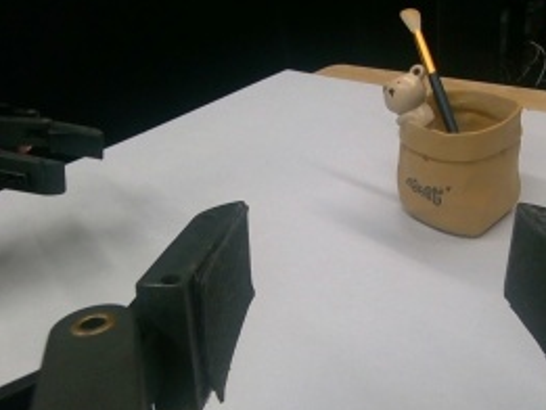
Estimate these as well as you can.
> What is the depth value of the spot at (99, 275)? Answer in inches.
I'd estimate 14.5 inches.
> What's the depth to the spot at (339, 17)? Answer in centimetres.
It's roughly 139.8 centimetres from the lens.
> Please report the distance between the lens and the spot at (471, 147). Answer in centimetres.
That's 25.3 centimetres.
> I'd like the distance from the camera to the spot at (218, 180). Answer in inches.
18.0 inches from the camera.
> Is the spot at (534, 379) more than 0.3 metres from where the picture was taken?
Nope
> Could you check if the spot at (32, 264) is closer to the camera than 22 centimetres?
Nope
